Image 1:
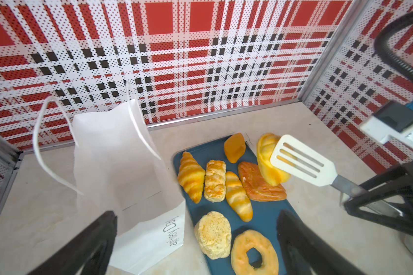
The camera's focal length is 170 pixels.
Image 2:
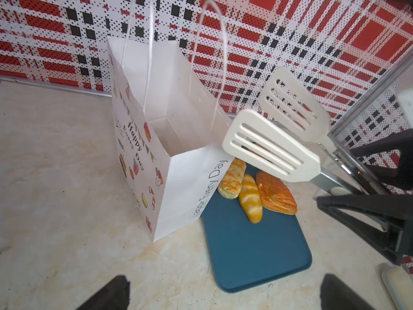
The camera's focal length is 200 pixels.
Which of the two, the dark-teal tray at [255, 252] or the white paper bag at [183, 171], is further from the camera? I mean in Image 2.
The dark-teal tray.

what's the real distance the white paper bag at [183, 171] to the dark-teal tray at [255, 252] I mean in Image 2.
Roughly 31.5 cm.

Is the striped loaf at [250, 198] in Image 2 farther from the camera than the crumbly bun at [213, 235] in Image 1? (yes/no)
Yes.

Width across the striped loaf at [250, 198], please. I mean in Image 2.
Roughly 5.5 cm.

